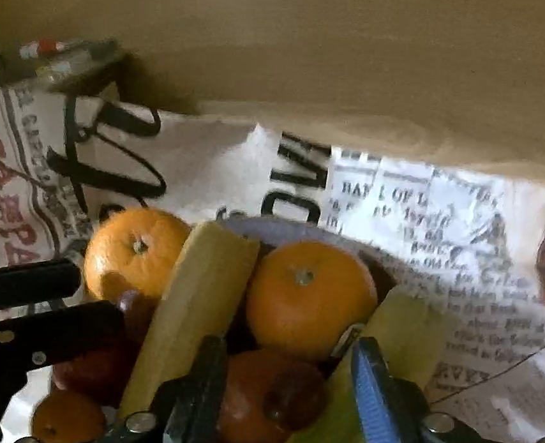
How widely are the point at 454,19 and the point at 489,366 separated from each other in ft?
0.63

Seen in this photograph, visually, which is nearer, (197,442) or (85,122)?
(197,442)

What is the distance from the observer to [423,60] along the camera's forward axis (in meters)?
0.21

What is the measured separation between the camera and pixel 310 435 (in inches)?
4.69

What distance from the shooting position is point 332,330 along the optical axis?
15.9cm

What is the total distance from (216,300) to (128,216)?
0.07 m

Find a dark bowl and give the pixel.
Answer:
(297,232)

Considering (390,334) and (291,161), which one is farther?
(291,161)

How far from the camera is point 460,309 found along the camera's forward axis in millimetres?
209

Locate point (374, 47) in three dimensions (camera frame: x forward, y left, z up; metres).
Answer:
(0.221, -0.061, 0.108)

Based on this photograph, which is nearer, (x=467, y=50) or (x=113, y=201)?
(x=467, y=50)

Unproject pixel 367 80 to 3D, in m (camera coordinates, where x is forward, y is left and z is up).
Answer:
(0.238, -0.060, 0.092)

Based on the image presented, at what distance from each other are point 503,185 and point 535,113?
0.06 metres

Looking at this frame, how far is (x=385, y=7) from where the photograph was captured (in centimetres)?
20.1

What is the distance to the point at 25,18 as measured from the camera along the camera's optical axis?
0.981ft

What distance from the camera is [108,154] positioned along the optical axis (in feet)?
0.80

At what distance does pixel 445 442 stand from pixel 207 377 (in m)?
0.06

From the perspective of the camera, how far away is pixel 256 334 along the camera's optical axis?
17.2 centimetres
